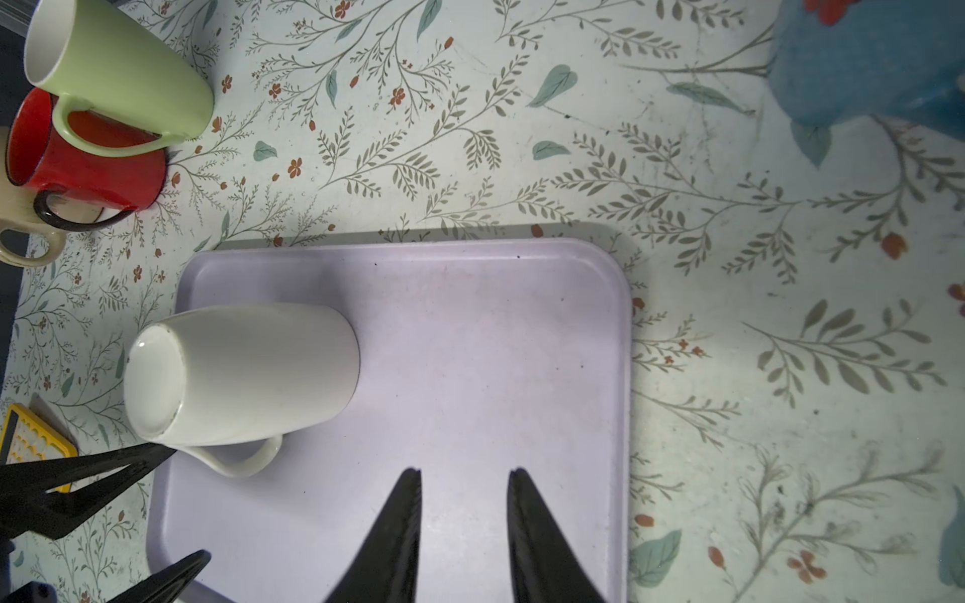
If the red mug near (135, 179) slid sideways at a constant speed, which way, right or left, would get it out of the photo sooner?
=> left
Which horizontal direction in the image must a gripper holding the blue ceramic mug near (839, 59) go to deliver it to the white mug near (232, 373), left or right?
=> left
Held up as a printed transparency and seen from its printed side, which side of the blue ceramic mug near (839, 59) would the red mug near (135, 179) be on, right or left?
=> left
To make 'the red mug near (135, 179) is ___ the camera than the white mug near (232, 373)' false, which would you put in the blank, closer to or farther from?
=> closer to
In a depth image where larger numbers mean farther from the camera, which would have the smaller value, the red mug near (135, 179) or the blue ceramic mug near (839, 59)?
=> the blue ceramic mug
